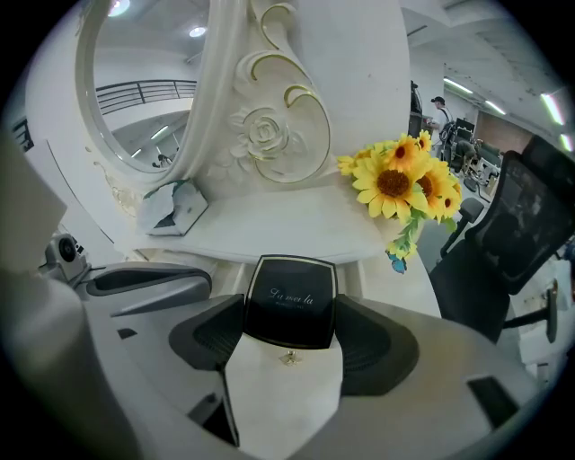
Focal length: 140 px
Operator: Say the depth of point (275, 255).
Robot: 102 millimetres
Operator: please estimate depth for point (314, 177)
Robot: 199 millimetres
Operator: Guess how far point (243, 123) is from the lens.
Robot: 150 millimetres
